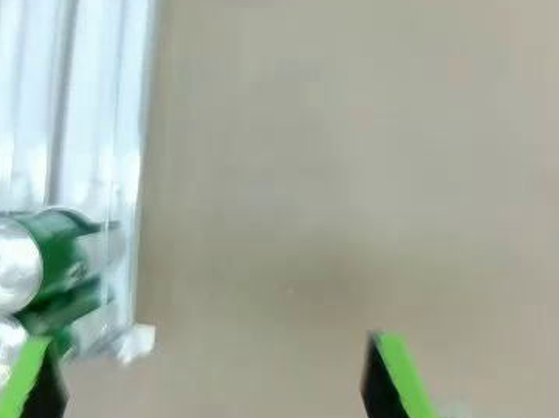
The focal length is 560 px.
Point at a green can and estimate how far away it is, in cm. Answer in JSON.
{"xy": [27, 257], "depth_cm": 28.6}
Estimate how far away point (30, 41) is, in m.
0.435
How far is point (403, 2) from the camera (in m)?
0.386
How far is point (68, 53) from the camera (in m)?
0.428
